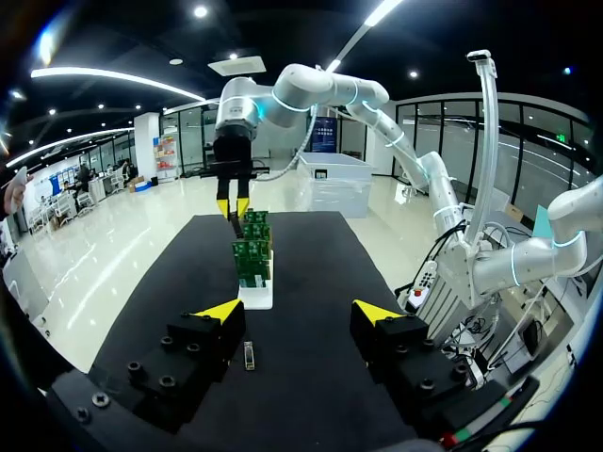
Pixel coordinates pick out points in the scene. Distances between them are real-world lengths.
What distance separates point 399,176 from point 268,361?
613.1cm

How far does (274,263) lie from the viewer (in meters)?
0.557

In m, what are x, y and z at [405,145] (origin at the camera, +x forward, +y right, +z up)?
(0.679, 0.415, 0.341)

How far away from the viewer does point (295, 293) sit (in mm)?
450

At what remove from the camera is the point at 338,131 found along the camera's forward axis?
16.650ft

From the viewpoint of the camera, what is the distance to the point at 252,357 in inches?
11.34

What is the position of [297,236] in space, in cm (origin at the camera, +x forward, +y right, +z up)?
(70.5, -2.3, -2.7)

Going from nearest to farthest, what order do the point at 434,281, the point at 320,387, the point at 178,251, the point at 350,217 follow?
the point at 320,387 < the point at 178,251 < the point at 434,281 < the point at 350,217

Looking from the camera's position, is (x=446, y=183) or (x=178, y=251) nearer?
(x=178, y=251)

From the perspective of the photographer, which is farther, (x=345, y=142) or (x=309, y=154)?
(x=345, y=142)

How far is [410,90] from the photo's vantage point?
3.576 m

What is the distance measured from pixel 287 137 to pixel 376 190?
2802 millimetres

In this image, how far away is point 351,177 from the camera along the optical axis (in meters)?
2.523

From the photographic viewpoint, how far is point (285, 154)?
5.284m

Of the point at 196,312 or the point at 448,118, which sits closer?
the point at 196,312

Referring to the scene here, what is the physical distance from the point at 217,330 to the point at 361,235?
244.9 centimetres

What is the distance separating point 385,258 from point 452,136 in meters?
3.553

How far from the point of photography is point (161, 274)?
46.1 centimetres

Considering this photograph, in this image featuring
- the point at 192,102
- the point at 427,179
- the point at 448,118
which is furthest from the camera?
the point at 192,102

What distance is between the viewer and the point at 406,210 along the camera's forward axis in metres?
3.316

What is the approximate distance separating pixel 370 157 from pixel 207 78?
4.760 meters

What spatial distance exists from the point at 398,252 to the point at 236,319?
226.1 centimetres

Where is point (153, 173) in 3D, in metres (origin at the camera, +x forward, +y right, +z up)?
(4.662, -4.656, 1.722)
